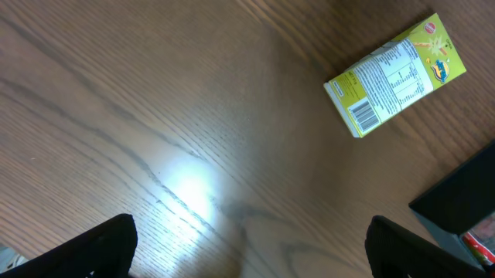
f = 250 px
**Question:** If we only count the gripper's forward direction, how far is the yellow packet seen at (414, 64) from the fingertips?
(1) 46.7 centimetres
(2) 200.6 centimetres
(3) 22.5 centimetres
(4) 96.8 centimetres
**Answer:** (3) 22.5 centimetres

**Question:** Looking at the image, how far left or right of the fingertips is the yellow packet?
(1) left by 19.1 centimetres
(2) right by 19.1 centimetres
**Answer:** (2) right by 19.1 centimetres

